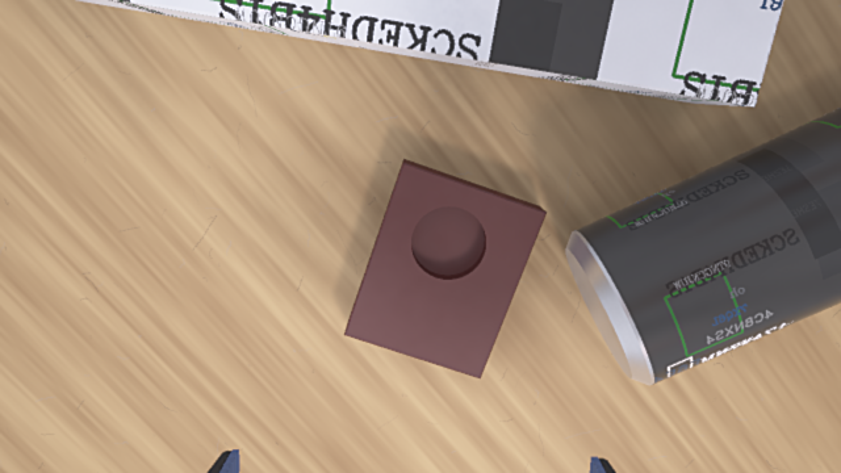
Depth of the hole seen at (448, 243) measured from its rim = 0.006m
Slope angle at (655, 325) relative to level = 4°
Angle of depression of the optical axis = 77°
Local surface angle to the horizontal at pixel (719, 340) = 30°
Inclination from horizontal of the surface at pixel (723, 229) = 39°
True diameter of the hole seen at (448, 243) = 0.025m
